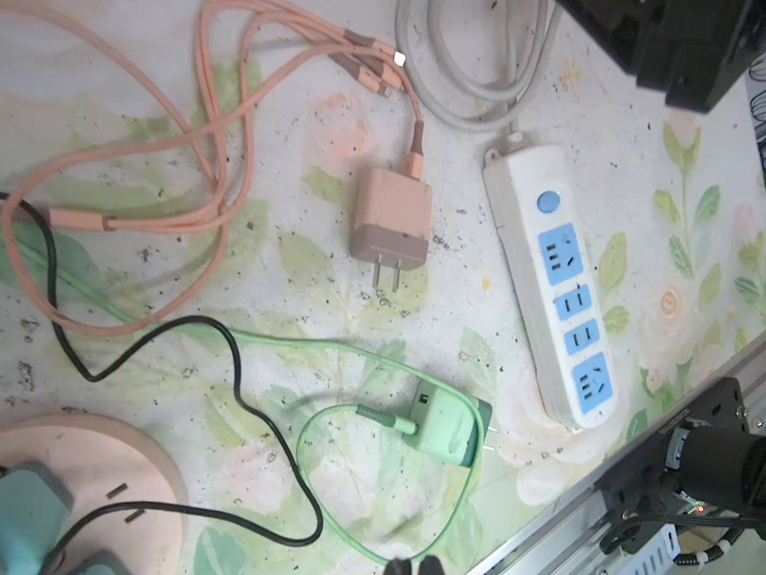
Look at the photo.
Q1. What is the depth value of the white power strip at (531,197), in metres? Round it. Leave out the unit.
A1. 0.28

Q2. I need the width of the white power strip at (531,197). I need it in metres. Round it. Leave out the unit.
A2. 0.06

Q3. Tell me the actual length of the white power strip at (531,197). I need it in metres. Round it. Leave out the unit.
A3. 0.19

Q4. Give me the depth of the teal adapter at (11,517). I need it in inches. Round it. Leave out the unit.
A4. 5

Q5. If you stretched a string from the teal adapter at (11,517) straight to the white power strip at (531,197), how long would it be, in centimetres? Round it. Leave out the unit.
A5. 29

